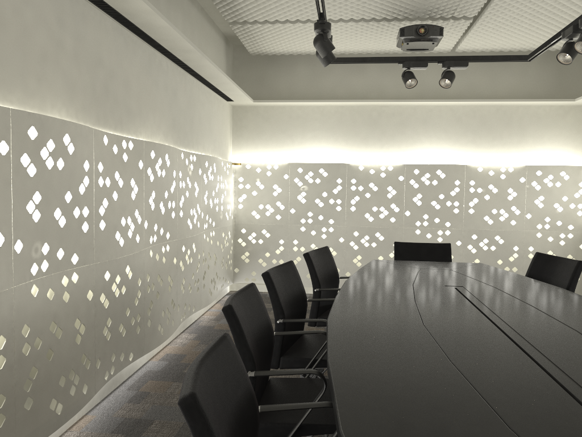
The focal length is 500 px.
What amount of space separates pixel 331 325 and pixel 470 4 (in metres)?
2.95

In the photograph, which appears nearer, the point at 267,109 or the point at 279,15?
the point at 279,15

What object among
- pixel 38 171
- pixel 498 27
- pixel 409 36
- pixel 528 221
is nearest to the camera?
pixel 38 171

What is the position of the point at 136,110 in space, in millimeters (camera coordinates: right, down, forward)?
(-928, -651, 3031)

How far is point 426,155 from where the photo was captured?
5.27 meters

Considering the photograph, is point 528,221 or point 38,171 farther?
point 528,221

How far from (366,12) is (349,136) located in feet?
5.34

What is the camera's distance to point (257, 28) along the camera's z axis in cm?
430

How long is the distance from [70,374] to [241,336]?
1.20m

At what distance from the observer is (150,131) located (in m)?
3.24

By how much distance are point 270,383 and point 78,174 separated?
125 cm

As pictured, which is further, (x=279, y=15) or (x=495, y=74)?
(x=495, y=74)

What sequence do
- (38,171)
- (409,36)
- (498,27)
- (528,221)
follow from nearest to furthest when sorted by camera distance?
(38,171) < (409,36) < (498,27) < (528,221)

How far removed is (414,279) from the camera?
2.73m

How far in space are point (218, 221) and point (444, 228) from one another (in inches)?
90.5

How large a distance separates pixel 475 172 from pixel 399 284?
293 centimetres

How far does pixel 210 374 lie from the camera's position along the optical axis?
3.66 feet

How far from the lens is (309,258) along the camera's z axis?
3.02 metres

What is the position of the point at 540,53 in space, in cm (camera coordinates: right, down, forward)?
(167, -111, 338)

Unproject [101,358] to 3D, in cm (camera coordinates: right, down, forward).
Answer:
(-96, 71, 255)

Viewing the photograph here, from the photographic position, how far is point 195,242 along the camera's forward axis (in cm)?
399

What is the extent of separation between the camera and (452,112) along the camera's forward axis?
5.21 metres

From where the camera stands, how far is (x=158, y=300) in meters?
3.28
